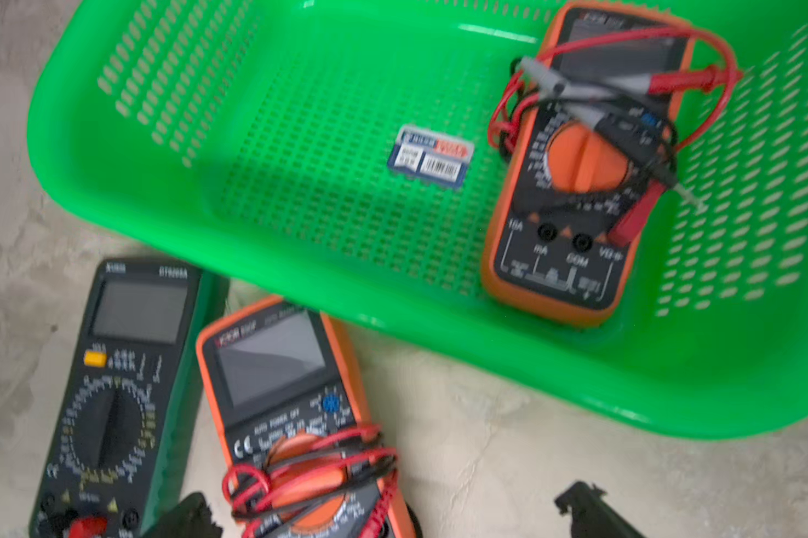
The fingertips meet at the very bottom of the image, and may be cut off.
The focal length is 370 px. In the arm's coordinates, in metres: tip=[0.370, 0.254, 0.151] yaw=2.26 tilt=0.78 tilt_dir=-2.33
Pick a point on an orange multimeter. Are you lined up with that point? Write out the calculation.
Orange multimeter: pixel (582, 169)
Spot straight below the gripper: (417, 468)
Gap right in the picture: about 0.092 m
Gap up in the picture: about 0.147 m
Picture right, in the arm's axes = (cos(yaw), sin(yaw)) = (cos(2.26), sin(2.26)) = (-0.636, 0.772)
Picture up, in the arm's axes = (-sin(yaw), cos(yaw)) = (-0.772, -0.636)
Move = gap right * picture right + gap up * picture up = 0.092 * (-0.636, 0.772) + 0.147 * (-0.772, -0.636) = (-0.172, -0.022) m
Target = tip + move = (0.370, 0.254) + (-0.172, -0.022) = (0.198, 0.232) m
Length of the move = sqrt((-0.172)^2 + (-0.022)^2) = 0.173 m
Lined up (within 0.02 m)? 0.173 >= 0.02, so no
